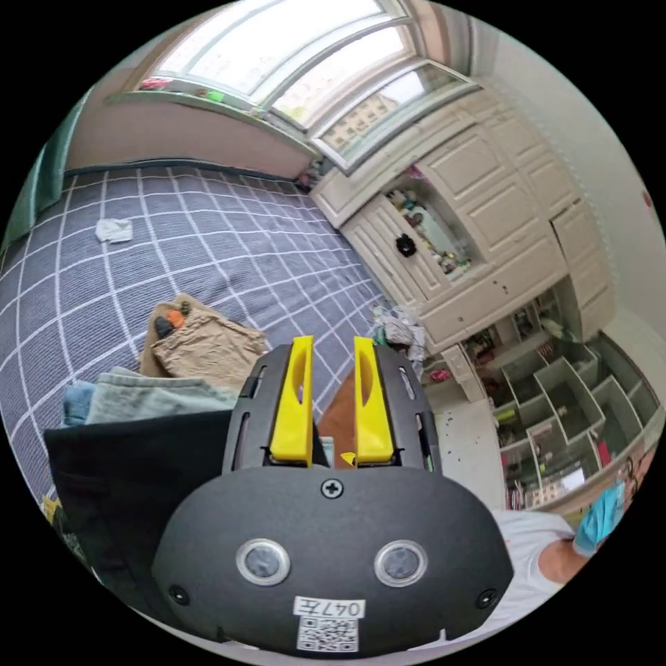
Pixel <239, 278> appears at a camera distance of 893 mm.
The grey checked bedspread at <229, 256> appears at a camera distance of 897 mm.
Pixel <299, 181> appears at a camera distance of 1888 mm.
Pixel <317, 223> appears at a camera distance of 1873 mm.
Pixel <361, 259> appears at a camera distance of 2169 mm.
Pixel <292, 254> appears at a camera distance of 1323 mm.
